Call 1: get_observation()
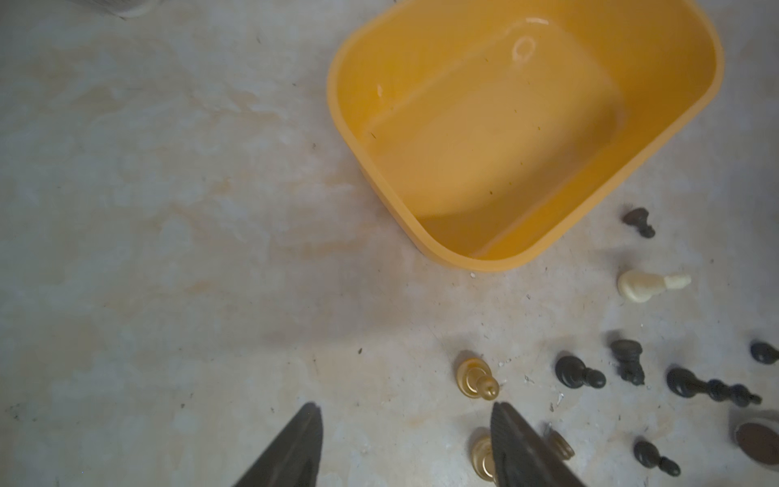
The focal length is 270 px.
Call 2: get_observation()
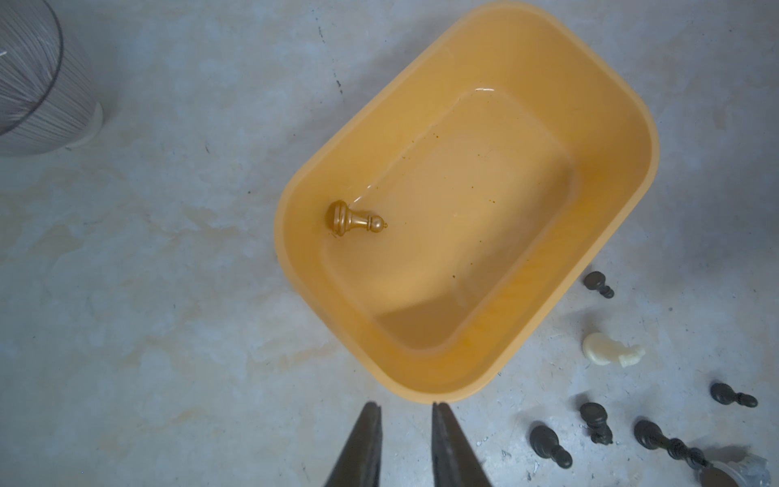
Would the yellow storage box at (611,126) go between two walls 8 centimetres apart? no
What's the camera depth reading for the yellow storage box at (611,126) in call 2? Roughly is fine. ~20 centimetres
